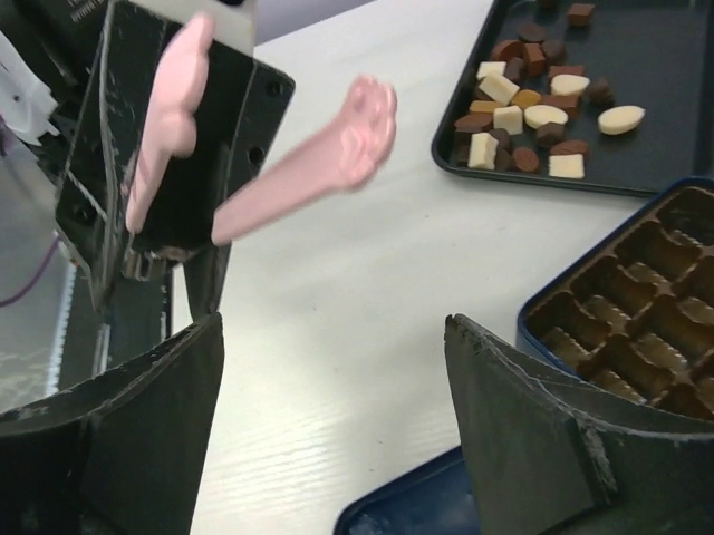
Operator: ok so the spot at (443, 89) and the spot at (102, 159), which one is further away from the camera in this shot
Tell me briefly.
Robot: The spot at (443, 89) lies farther out.
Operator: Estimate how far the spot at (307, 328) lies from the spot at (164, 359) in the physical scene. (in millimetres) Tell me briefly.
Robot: About 326 mm apart.
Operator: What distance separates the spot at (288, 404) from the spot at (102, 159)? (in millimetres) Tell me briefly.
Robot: It's about 250 mm.
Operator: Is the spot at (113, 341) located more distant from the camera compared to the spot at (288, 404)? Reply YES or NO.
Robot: YES
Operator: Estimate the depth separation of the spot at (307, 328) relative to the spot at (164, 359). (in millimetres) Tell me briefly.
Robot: I'd say 324 mm.
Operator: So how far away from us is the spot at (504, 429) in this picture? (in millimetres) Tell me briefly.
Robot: Approximately 97 mm.
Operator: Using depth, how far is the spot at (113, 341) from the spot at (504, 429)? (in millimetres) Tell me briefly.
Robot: Close to 462 mm.
